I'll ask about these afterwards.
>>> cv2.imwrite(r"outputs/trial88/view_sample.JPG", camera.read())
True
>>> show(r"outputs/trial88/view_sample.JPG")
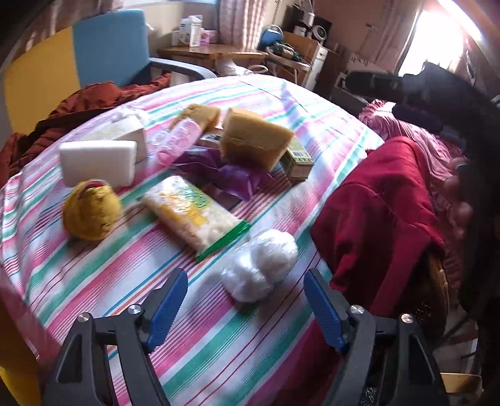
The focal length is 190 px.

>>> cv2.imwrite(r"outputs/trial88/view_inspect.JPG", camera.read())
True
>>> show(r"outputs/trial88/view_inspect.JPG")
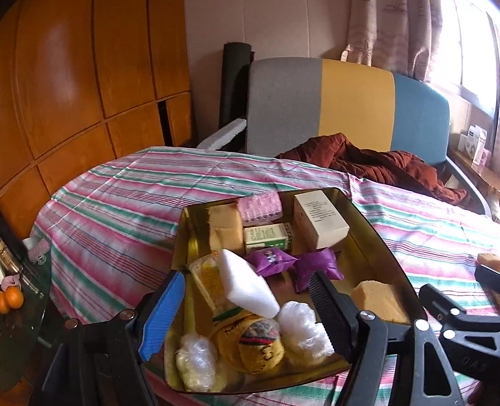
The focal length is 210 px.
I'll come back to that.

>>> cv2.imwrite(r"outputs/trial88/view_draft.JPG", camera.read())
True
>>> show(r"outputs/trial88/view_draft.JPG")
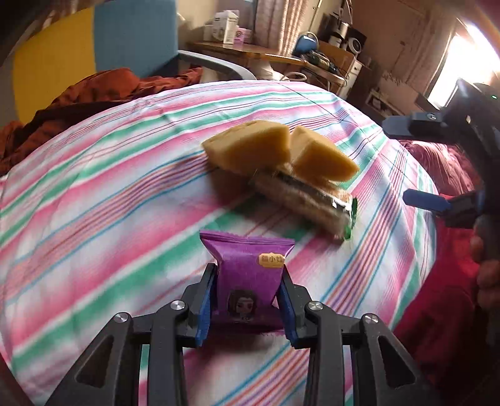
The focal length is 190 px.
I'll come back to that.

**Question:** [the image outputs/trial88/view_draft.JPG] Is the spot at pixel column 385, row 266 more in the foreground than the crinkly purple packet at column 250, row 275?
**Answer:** no

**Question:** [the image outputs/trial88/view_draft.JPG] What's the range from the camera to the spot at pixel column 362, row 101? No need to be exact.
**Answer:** Approximately 72 inches.

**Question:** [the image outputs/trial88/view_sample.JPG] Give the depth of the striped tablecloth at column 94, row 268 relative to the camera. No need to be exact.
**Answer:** Roughly 6 inches.

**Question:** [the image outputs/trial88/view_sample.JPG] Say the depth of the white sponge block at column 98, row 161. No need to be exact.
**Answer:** It's about 6 inches away.

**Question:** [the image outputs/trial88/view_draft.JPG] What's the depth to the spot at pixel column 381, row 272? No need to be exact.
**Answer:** Roughly 6 inches from the viewpoint.

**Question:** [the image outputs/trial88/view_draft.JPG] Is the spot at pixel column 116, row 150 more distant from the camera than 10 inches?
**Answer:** no

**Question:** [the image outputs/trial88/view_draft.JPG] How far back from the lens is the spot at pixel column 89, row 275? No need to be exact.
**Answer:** 4 inches.

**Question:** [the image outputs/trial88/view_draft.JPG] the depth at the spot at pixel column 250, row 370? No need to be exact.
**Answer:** About 4 inches.

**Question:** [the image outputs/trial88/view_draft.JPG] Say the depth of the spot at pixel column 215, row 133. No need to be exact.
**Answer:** About 9 inches from the camera.

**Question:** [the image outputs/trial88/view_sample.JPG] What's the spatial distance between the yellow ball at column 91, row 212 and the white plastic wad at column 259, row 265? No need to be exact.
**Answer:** approx 6 inches

